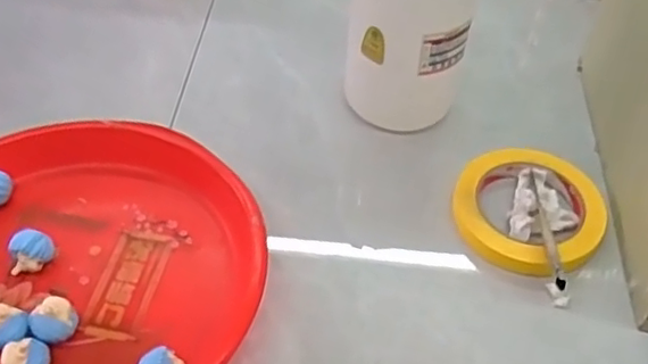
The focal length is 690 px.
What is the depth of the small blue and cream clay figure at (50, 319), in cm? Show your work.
Endpoints: (28, 319), (79, 319)
Physical span ≈ 3.2 cm
Apparent span = 79 − 28 = 51 px
Depth = focal length × physical span ÷ apparent span = 690 × 3.2 ÷ 51 = 43.3 cm
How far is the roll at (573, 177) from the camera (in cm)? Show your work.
Endpoints: (451, 212), (607, 212)
Physical span ≈ 11.6 cm
Apparent span = 607 − 451 = 156 px
Depth = focal length × physical span ÷ apparent span = 690 × 11.6 ÷ 156 = 51.3 cm
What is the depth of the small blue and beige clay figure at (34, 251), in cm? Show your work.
Endpoints: (7, 250), (56, 250)
Physical span ≈ 3.3 cm
Apparent span = 56 − 7 = 49 px
Depth = focal length × physical span ÷ apparent span = 690 × 3.3 ÷ 49 = 46.5 cm
